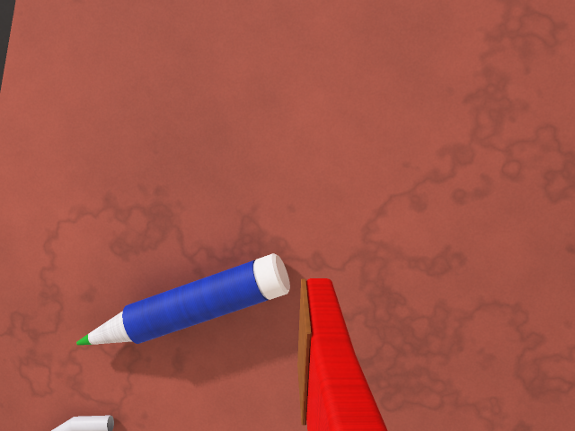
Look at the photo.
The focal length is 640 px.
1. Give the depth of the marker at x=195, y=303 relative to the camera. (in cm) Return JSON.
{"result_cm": 22.9}
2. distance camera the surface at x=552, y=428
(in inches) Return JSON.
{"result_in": 9.2}
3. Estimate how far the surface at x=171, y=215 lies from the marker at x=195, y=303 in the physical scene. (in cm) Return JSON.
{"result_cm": 3.5}
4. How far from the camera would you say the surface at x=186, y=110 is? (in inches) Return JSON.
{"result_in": 9.2}
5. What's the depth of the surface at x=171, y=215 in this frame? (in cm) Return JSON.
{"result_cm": 24.0}
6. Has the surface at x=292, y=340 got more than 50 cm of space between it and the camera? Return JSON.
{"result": false}
